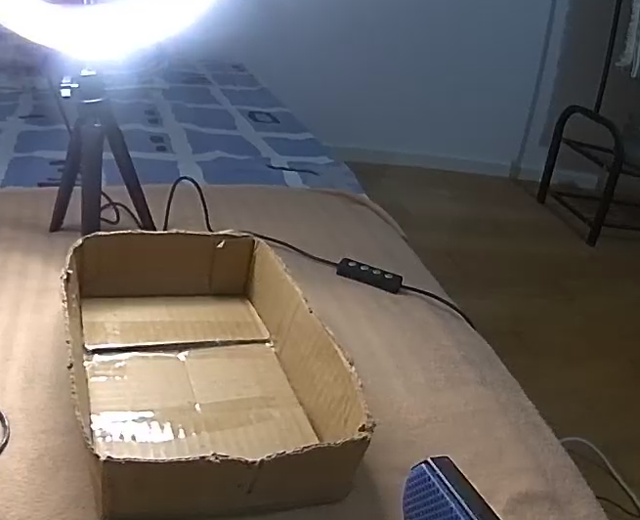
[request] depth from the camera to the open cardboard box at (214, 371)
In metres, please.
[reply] 0.453 metres
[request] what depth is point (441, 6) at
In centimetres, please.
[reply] 190.1 centimetres
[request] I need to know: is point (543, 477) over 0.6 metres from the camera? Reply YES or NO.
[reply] NO
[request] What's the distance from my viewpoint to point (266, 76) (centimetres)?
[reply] 184.1 centimetres
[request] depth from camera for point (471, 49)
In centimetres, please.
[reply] 200.8 centimetres
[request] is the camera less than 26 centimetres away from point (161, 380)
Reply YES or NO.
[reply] NO
